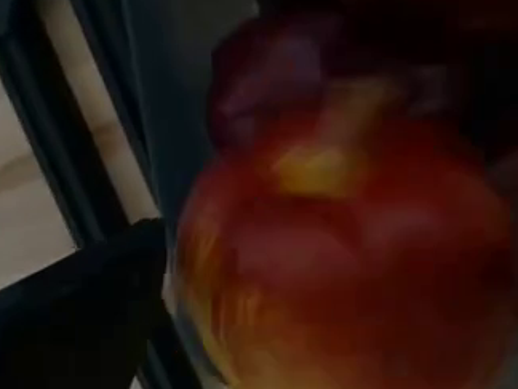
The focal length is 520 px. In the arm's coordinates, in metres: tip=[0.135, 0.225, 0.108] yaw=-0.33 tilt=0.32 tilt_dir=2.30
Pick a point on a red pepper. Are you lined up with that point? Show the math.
Red pepper: at (344, 263)
Going straight down, the gripper lands at: (357, 248)
Offset right in the image ≈ 0.001 m
Offset up in the image ≈ 0.004 m
Image right, in the arm's axes = (cos(yaw), sin(yaw)) = (cos(-0.33), sin(-0.33)) = (0.946, -0.324)
Image up, in the arm's axes = (-sin(yaw), cos(yaw)) = (0.324, 0.946)
Move = offset right × image right + offset up × image up = 0.001 × (0.946, -0.324) + 0.004 × (0.324, 0.946) = (0.002, 0.003) m
New position = tip + move = (0.135, 0.225) + (0.002, 0.003) = (0.137, 0.228) m
Distance to move = √(0.002² + 0.003²) = 0.004 m
Lined up (within 0.02 m)? 0.004 < 0.02, so yes
